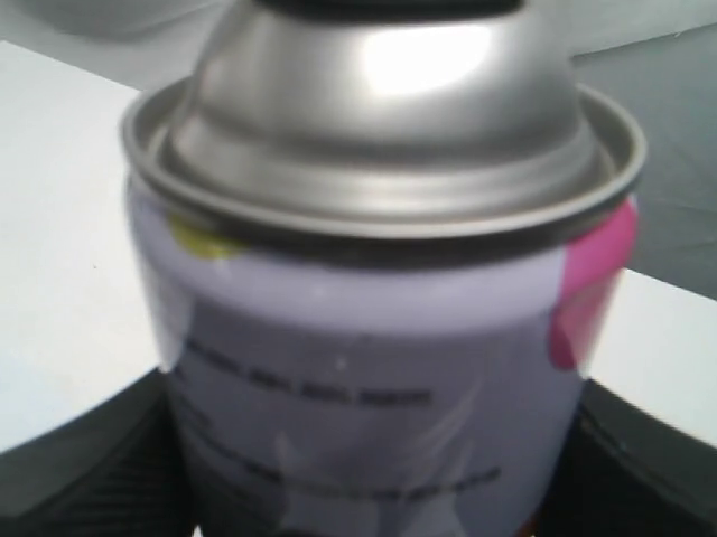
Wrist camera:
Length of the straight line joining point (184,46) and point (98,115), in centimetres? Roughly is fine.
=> 31
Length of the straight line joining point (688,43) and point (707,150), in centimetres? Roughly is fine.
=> 12
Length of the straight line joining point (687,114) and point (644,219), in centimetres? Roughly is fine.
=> 14
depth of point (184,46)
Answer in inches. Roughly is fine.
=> 35
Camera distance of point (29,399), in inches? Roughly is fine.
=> 13
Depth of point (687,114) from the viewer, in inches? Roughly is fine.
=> 22
